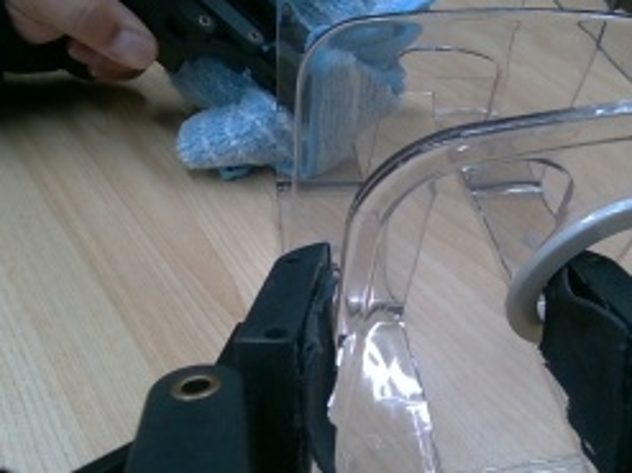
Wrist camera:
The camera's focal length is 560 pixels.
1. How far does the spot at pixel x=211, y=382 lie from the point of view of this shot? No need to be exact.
Its depth is about 69 mm.
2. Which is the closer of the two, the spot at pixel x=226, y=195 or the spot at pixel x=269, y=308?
Closer: the spot at pixel x=269, y=308
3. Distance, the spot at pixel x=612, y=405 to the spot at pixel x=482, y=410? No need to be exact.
137 mm
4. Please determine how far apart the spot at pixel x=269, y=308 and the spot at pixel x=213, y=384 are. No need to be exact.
About 15 mm.
